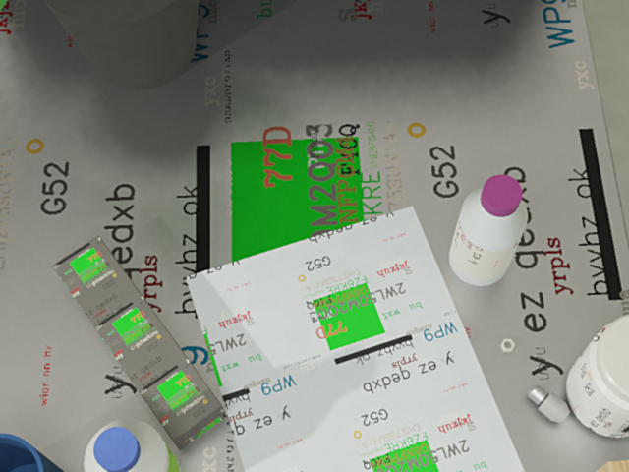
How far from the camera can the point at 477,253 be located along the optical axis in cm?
79.0

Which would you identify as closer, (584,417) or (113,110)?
(584,417)

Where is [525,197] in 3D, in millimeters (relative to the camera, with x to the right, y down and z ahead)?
(188, -35, 882)

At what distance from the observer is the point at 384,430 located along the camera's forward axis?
2.614 feet

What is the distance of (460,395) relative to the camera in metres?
0.808

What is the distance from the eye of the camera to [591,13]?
170.9 cm

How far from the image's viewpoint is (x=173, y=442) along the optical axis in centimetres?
79.1

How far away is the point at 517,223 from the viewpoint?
76.1cm

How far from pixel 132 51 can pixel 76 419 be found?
31.5 cm

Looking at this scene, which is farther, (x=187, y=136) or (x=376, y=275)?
(x=187, y=136)

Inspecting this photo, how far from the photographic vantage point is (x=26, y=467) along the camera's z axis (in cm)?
78.4

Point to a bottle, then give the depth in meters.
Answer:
(488, 231), 0.760 meters

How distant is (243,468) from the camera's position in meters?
0.786

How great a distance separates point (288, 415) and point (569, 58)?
434mm

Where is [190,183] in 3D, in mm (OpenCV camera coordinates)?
(-112, -48, 892)

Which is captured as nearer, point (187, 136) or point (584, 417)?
point (584, 417)

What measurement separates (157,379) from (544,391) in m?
0.310

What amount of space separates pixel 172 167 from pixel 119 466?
31.7cm
